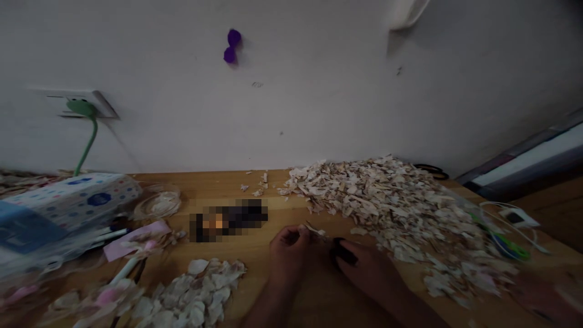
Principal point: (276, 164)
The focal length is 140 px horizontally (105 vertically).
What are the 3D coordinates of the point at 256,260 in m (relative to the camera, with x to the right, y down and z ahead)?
(-0.040, 0.252, 0.285)

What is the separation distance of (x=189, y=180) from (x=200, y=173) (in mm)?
46

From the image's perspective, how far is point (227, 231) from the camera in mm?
346

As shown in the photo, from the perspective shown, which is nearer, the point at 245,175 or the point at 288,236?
the point at 288,236

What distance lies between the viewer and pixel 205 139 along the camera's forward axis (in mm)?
511

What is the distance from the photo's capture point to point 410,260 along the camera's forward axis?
0.299 m

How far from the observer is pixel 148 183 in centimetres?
43.5

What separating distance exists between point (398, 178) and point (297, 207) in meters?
0.342

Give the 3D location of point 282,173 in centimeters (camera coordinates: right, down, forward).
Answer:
(2.3, 4.5, 52.5)

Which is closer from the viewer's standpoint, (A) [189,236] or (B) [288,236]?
(B) [288,236]

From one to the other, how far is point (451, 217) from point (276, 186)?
0.474 metres

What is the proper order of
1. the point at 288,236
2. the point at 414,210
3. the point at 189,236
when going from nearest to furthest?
the point at 288,236, the point at 189,236, the point at 414,210

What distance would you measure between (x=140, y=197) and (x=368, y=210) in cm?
58.7

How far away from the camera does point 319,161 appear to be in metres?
0.510

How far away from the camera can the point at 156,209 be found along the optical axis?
0.364 metres

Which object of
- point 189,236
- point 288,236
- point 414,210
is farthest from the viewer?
point 414,210

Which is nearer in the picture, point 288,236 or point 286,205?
point 288,236

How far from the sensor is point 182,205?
384mm

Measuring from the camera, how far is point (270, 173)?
20.48 inches

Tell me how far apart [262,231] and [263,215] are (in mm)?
46

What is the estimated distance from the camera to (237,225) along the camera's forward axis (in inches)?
13.70

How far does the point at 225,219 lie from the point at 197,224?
6.1 centimetres

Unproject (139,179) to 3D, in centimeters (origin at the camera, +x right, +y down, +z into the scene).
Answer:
(-43.2, 6.6, 45.4)
